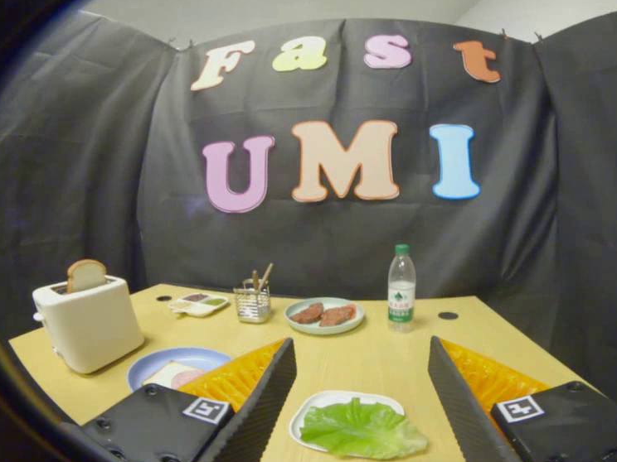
Of the two, the spot at pixel 153,223 and the spot at pixel 408,345, the one nearest the camera is the spot at pixel 408,345.
In camera coordinates, the spot at pixel 500,84 has a depth of 29.6 in.
Between the spot at pixel 335,48 and the spot at pixel 184,133, the more distant from the lens is the spot at pixel 184,133.
Looking through the camera, the spot at pixel 551,324 is about 26.7 in away.
The straight-line distance between the spot at pixel 551,324 and the spot at pixel 335,48 is 63.0 in.
The spot at pixel 500,84 lies at a distance from the spot at pixel 268,108 of about 38.0 in.
From where the picture was taken, the spot at pixel 268,108 is about 38.8 in away.
